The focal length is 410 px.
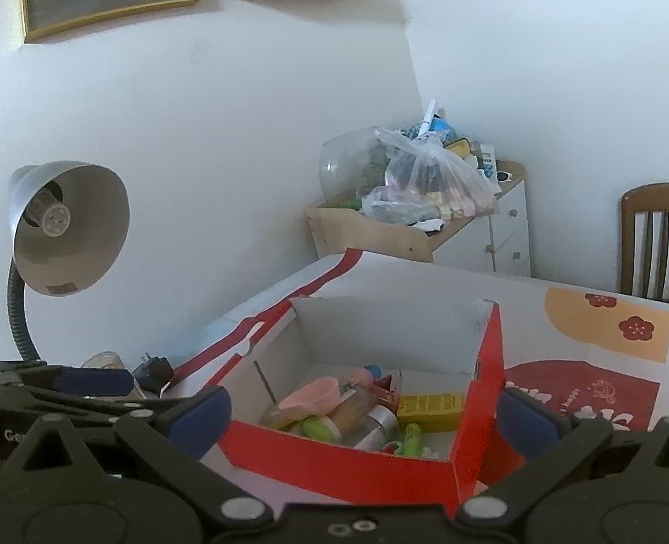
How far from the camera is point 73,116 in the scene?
0.608 metres

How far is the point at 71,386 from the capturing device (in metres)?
0.206

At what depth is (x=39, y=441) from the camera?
0.065m

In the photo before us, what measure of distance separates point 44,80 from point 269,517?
0.822 m

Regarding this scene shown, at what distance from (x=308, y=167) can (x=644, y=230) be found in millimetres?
933

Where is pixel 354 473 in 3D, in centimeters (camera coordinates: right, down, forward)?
(1.4, 16.6, 31.1)

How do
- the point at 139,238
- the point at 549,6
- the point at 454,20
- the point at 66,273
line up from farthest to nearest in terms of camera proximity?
the point at 454,20, the point at 549,6, the point at 139,238, the point at 66,273

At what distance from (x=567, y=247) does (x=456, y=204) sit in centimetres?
52.1

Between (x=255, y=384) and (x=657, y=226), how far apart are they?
1.101m

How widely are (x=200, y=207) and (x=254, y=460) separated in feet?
1.897

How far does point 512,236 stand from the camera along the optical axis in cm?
110.9

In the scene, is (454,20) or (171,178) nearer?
(171,178)

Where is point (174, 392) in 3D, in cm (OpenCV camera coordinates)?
(-25.8, 18.8, 60.4)

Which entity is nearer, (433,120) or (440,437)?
(440,437)

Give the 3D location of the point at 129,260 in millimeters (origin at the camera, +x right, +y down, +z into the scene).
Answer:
(-402, -25, 734)

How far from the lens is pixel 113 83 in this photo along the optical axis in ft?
2.131

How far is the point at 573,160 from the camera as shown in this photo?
102.5cm

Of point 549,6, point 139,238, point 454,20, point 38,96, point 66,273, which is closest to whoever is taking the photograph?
point 66,273

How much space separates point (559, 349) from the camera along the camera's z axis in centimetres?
46.7

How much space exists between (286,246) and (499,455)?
741mm

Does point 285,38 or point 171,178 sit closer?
point 171,178

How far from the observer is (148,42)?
67.6 centimetres

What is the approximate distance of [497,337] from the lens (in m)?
0.405
